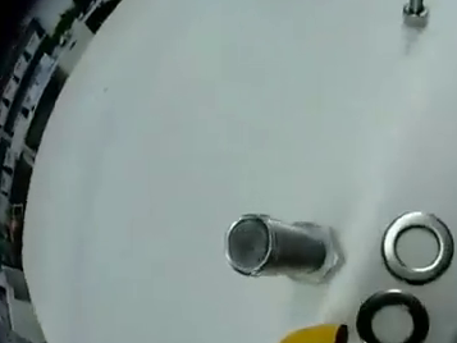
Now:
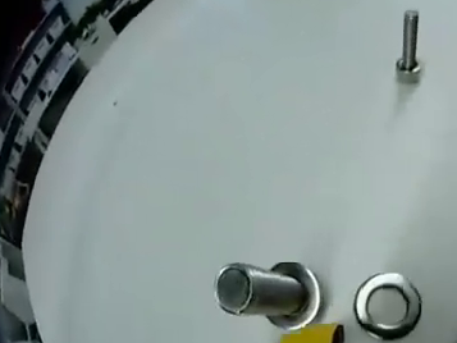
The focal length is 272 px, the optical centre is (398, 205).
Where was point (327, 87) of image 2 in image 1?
[329, 36]
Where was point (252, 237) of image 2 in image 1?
[260, 194]
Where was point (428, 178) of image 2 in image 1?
[446, 117]
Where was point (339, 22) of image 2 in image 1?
out of view
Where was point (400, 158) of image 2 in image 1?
[414, 98]
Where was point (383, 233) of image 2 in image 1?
[404, 175]
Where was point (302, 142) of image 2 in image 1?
[308, 90]
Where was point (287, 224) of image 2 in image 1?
[298, 175]
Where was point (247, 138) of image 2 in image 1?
[247, 94]
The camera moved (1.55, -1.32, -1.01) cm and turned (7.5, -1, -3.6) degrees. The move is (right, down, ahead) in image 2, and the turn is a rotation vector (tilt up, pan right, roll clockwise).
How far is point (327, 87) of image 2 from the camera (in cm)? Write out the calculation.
Same point in image 1: (329, 36)
Lens distortion: too large to triangulate
Depth ≈ 20.1 cm
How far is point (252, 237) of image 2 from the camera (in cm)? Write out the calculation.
Same point in image 1: (260, 194)
Lens distortion: too large to triangulate
Depth ≈ 15.9 cm
